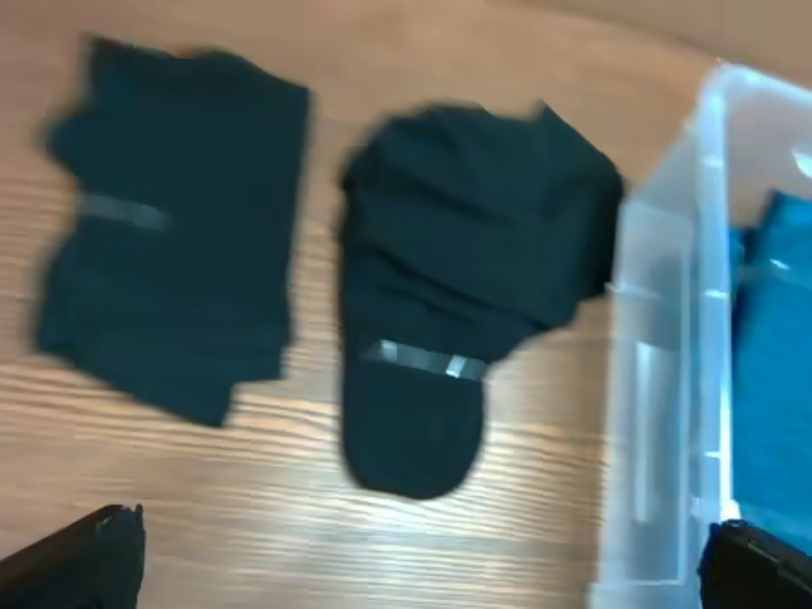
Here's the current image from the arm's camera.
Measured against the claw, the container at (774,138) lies right.
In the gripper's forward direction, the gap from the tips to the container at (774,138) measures 323 mm.
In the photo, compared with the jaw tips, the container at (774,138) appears higher.
